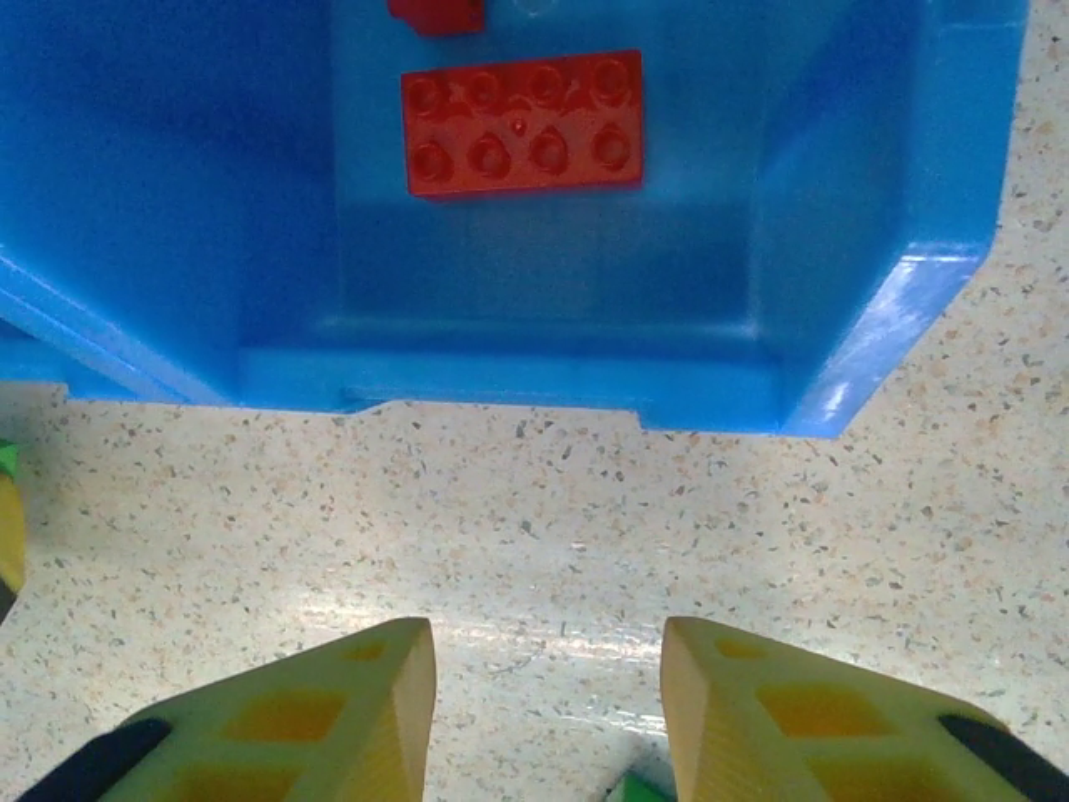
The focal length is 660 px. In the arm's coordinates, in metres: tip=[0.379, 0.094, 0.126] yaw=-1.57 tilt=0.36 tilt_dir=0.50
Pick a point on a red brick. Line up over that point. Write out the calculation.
Red brick: at (521, 126)
Going straight down, the gripper lands at: (609, 465)
Gap right in the picture ≈ -0.021 m
Gap up in the picture ≈ 0.095 m
Picture right, in the arm's axes = (cos(yaw), sin(yaw)) = (cos(-1.57), sin(-1.57)) = (0.001, -1.000)
Picture up, in the arm's axes = (-sin(yaw), cos(yaw)) = (1.000, 0.001)
Move = gap right · picture right + gap up · picture up = -0.021 · (0.001, -1.000) + 0.095 · (1.000, 0.001) = (0.095, 0.021) m
Goal = tip + move = (0.379, 0.094) + (0.095, 0.021) = (0.474, 0.115) m
Length of the move = √(0.095² + 0.021²) = 0.097 m
Lined up to begin with (within 0.02 m)? 0.097 ≥ 0.02, so no
